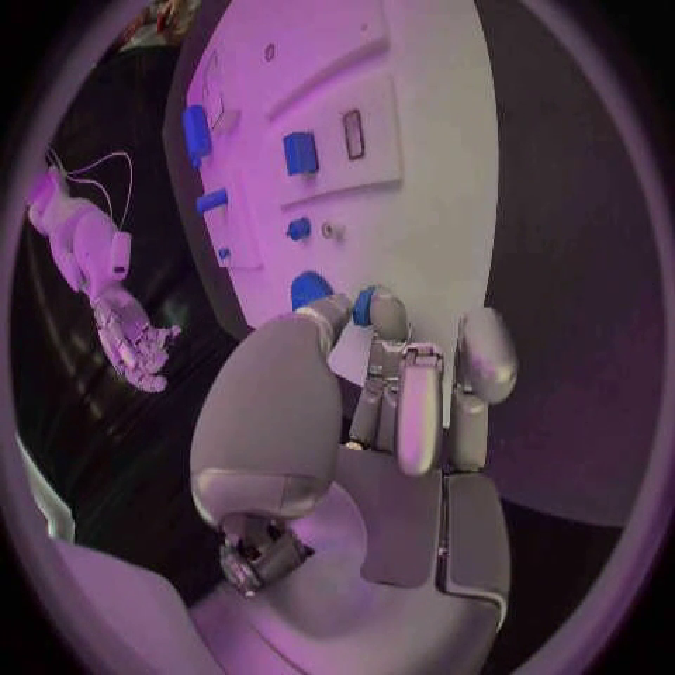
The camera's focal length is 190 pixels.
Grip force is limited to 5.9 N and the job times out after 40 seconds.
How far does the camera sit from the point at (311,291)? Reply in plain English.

Close to 173 millimeters.

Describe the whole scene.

A grey robotic hand with jointed fingers is in the foreground, over a pale work surface with several blue parts on it. A second robotic arm and hand lie to the left against a dark background. The view is round with dark edges, and much of it has a purple tint.

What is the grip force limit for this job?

5.9 N

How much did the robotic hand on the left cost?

The photo can't tell us that.

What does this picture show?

A robot hand reaches over a white board holding several blue pieces, with another robotic hand off to the left.

